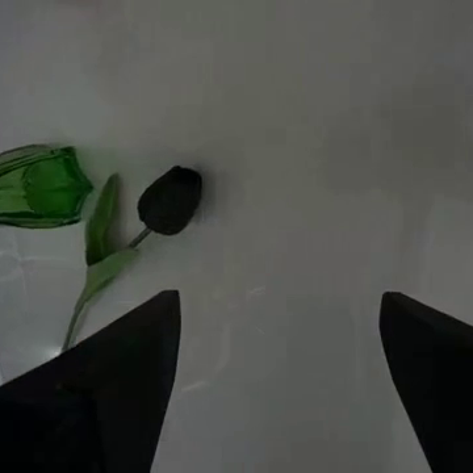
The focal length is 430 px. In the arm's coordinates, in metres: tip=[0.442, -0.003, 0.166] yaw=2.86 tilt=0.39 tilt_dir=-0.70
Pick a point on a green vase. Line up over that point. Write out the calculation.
Green vase: at (22, 191)
Spot straight below the gripper: (359, 223)
Error right in the image: about -0.211 m
Error up in the image: about 0.018 m
Image right, in the arm's axes = (cos(yaw), sin(yaw)) = (cos(2.86), sin(2.86)) = (-0.961, 0.278)
Image up, in the arm's axes = (-sin(yaw), cos(yaw)) = (-0.278, -0.961)
Move = error right * image right + error up * image up = -0.211 * (-0.961, 0.278) + 0.018 * (-0.278, -0.961) = (0.198, -0.076) m
Target = tip + move = (0.442, -0.003) + (0.198, -0.076) = (0.640, -0.079) m
Length of the move = sqrt(0.198^2 + (-0.076)^2) = 0.212 m
Already lined up (within 0.02 m)? 0.212 >= 0.02, so no
